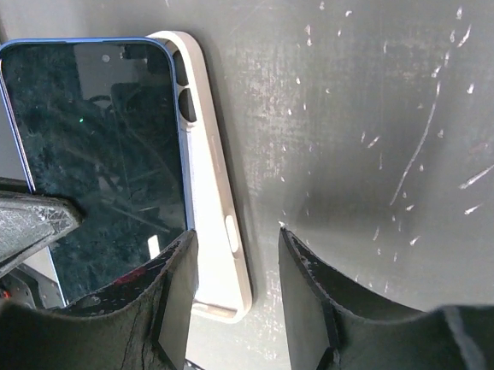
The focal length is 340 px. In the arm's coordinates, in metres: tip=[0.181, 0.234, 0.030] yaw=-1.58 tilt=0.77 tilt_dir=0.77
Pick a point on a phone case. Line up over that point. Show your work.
Phone case: at (223, 299)
Spot straight below the gripper: (261, 222)
Gap right in the picture ≈ -0.019 m
Gap up in the picture ≈ -0.050 m
Picture right, in the arm's axes = (cos(yaw), sin(yaw)) = (cos(-1.58), sin(-1.58)) = (-0.009, -1.000)
Picture up, in the arm's axes = (-sin(yaw), cos(yaw)) = (1.000, -0.009)
Move = gap right × picture right + gap up × picture up = -0.019 × (-0.009, -1.000) + (-0.050) × (1.000, -0.009) = (-0.050, 0.019) m
Target = tip + move = (0.181, 0.234) + (-0.050, 0.019) = (0.131, 0.253) m
Distance to move = √((-0.050)² + 0.019²) = 0.053 m
Lined up before moving (within 0.02 m)? 0.053 ≥ 0.02, so no
